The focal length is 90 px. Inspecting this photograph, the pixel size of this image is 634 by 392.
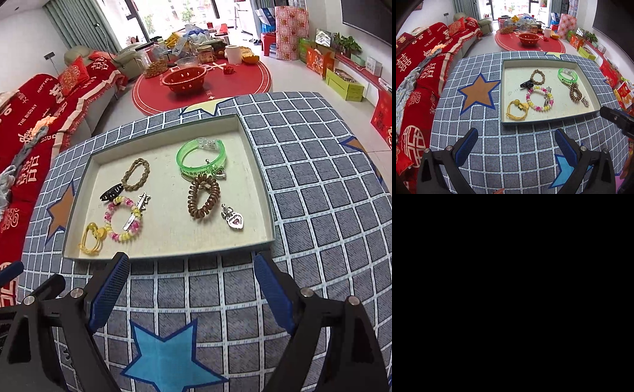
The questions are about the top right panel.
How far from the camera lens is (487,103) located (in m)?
0.24

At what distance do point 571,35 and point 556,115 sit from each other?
2.45 meters

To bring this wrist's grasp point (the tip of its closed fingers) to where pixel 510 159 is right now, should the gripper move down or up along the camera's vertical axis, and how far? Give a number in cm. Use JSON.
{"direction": "down", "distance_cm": 8.6}

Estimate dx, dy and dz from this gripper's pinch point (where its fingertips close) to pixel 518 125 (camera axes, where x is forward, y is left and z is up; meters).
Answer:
(0.075, -0.005, -0.019)

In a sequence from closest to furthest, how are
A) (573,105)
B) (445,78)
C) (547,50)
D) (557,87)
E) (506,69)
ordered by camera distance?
(573,105)
(557,87)
(506,69)
(547,50)
(445,78)

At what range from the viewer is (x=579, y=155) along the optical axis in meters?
0.05

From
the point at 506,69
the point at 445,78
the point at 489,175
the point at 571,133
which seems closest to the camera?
the point at 489,175

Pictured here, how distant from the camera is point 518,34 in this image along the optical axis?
0.81 metres

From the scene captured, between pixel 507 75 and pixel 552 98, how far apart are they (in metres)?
0.16

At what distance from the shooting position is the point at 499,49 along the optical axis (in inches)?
55.75

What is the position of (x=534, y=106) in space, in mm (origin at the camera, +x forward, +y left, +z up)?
(221, -45, -10)

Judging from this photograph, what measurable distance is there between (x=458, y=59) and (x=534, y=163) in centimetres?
135.6

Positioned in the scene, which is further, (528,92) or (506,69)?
(506,69)

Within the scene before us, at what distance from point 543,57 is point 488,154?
1.296 ft

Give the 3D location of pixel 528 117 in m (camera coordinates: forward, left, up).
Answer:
(0.214, -0.030, -0.035)

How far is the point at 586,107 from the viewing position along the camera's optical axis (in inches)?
8.70

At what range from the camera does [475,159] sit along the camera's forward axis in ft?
0.54

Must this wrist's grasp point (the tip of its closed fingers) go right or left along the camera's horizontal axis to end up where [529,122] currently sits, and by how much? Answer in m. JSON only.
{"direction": "right", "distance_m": 0.028}

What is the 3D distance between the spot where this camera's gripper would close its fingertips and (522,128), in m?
0.08

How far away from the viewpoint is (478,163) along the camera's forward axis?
160 mm

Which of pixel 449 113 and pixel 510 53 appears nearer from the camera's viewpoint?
pixel 449 113

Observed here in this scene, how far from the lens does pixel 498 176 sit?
0.15m

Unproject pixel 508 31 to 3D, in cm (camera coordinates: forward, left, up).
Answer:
(79.6, 8.9, 78.4)

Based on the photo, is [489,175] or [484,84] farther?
[484,84]

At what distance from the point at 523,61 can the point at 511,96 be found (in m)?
0.14

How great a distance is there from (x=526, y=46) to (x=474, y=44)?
1.74 metres

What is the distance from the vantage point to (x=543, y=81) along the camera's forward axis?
0.858 ft
